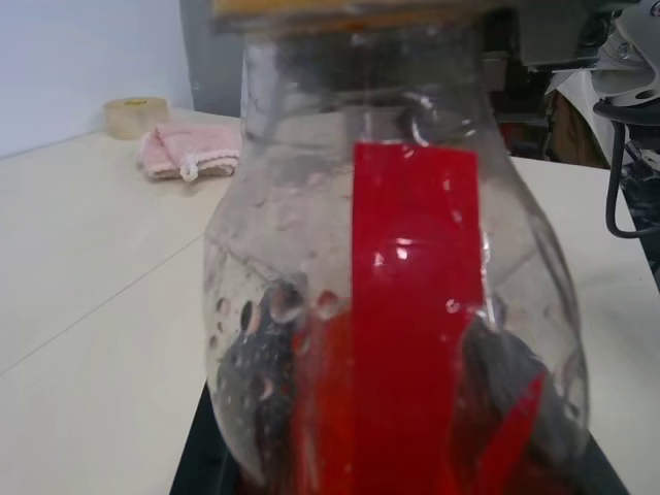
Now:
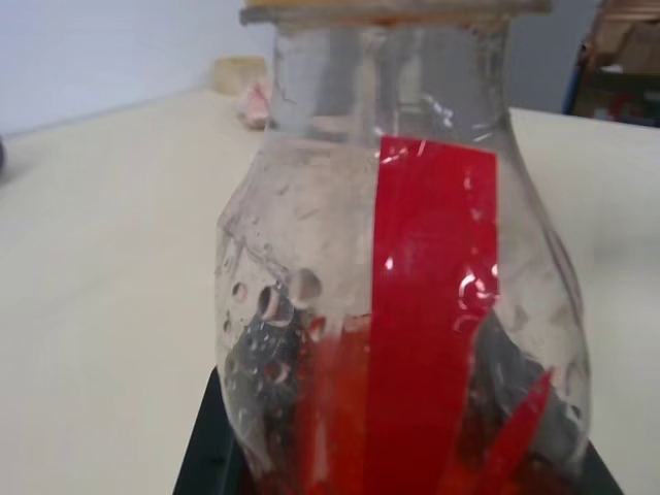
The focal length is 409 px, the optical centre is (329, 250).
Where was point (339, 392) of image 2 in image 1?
on the gripper
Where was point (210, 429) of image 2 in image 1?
on the gripper
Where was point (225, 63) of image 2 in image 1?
[119, 107]
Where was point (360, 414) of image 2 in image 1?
on the gripper
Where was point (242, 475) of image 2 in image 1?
on the gripper
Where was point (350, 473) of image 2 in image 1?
on the gripper
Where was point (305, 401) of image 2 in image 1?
on the gripper
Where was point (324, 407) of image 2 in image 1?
on the gripper
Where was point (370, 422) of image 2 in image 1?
on the gripper
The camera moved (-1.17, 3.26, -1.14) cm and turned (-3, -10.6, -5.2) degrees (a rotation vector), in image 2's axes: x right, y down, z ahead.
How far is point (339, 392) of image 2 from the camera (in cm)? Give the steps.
In image 1: it moves with the camera, so can't triangulate
Estimated depth ≈ 5.9 cm
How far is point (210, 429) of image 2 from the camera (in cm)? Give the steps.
In image 1: it moves with the camera, so can't triangulate
Estimated depth ≈ 6.8 cm
